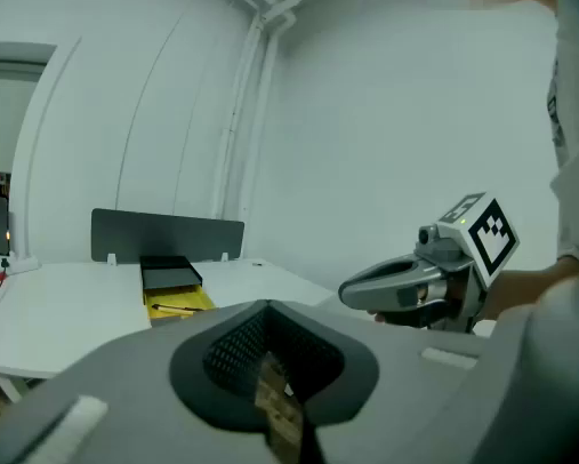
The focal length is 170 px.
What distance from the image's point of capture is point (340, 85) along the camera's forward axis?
2.897 feet

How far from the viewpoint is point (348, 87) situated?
853mm

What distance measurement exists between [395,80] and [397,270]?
1112mm

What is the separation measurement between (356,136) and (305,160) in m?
0.333

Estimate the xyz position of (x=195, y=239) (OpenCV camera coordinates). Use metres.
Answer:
(-0.485, 0.046, 0.817)

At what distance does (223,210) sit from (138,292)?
25.87 inches

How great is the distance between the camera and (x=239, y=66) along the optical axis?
0.847 meters

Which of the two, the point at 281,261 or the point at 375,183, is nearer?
the point at 375,183

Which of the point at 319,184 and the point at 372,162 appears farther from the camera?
the point at 319,184

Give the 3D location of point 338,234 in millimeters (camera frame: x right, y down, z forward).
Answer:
(261, 17, 912)

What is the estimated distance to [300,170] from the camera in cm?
103.3

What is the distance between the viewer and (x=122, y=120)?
19.40 inches

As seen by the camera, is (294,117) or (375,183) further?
(294,117)

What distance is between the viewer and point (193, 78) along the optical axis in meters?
0.686

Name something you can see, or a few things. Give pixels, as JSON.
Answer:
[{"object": "box", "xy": [171, 287]}]

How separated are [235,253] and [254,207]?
355 mm

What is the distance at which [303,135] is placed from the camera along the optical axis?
103.0 cm

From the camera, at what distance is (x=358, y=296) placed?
166 millimetres
